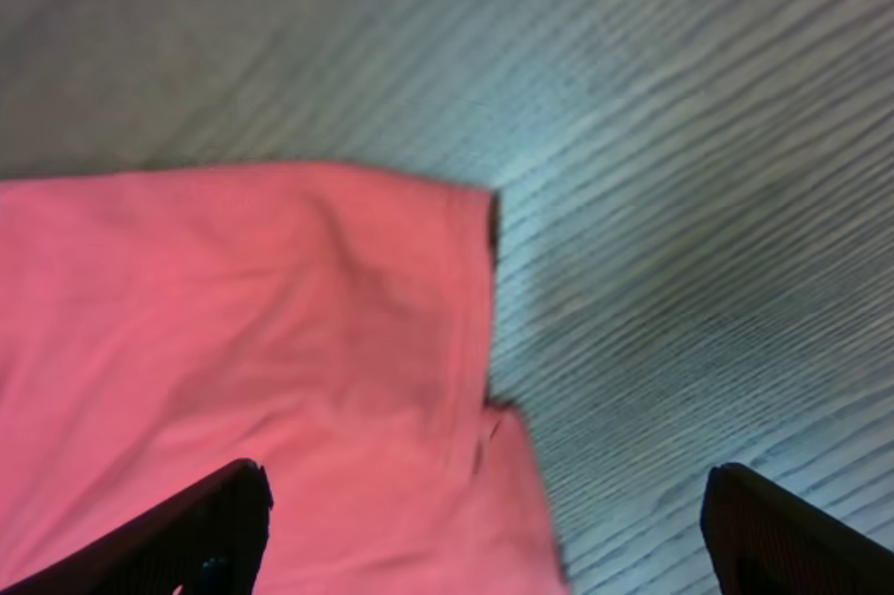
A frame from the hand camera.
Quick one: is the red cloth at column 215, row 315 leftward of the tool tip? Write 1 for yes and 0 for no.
1
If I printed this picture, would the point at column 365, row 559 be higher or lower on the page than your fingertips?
lower
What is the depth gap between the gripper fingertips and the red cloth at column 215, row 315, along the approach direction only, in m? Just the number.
0.182
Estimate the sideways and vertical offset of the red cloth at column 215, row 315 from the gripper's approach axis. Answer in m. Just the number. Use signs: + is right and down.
-0.144, 0.060
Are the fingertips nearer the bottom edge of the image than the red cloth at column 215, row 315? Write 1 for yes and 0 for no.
1
